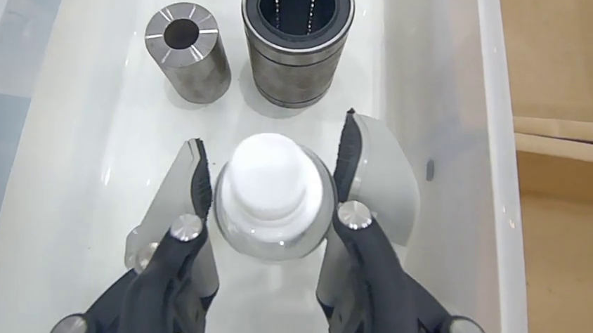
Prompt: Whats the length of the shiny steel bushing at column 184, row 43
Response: around 2.3 inches

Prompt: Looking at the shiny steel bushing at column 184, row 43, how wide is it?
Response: around 1.3 inches

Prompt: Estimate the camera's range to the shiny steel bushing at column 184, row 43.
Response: around 7.1 inches

